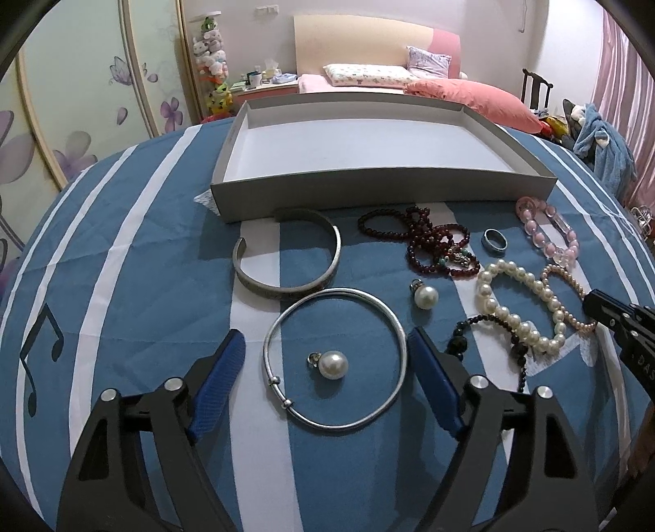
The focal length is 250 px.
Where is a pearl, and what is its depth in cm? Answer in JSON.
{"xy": [333, 362], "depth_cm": 10.4}
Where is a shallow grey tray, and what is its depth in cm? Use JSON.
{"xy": [321, 150], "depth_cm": 23.0}
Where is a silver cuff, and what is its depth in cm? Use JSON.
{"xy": [333, 292], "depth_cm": 13.4}
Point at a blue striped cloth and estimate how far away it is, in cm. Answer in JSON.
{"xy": [128, 263], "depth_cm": 14.9}
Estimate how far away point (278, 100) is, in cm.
27.0
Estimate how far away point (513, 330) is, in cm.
11.2
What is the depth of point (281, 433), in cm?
9.2
